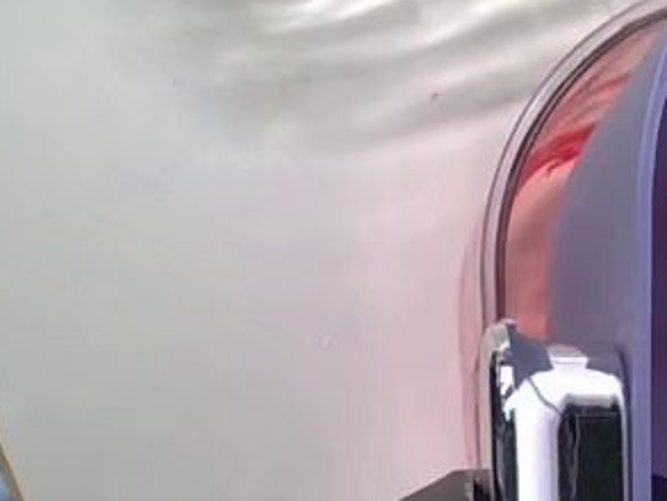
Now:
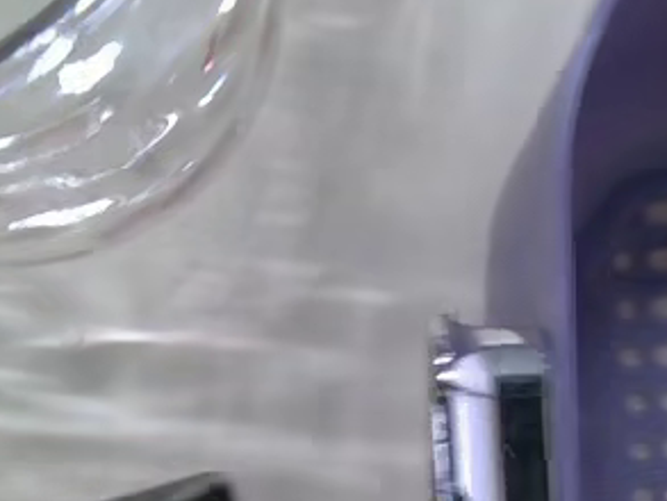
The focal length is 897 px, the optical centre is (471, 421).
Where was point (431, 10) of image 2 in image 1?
out of view
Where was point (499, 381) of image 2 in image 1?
moved
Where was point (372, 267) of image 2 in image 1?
out of view
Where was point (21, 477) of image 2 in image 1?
out of view
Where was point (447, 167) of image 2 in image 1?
out of view
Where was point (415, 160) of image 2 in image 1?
out of view
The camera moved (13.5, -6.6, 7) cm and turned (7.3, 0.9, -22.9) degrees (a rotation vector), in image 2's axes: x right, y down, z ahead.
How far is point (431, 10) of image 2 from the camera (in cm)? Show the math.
In image 1: out of view, so can't triangulate
Depth by eye ~ 14.3 cm
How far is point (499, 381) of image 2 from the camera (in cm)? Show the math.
In image 1: it moved, so can't triangulate
Depth by eye ~ 8.3 cm
